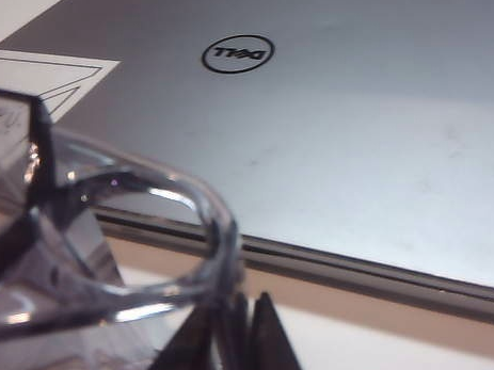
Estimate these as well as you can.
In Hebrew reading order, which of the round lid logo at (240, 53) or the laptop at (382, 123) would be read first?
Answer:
the laptop
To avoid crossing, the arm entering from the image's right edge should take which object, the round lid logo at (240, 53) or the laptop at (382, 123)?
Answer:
the laptop
